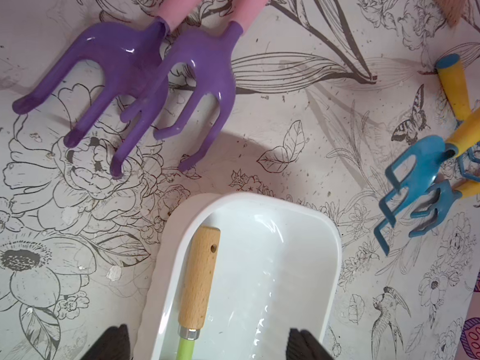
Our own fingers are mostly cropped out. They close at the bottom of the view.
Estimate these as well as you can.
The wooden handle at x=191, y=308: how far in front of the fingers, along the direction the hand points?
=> Around 10.0 centimeters forward.
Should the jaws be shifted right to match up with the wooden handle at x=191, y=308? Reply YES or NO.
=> NO.
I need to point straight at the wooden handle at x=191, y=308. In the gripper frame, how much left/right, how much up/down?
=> Go 1.5 centimeters left and 9.9 centimeters down.
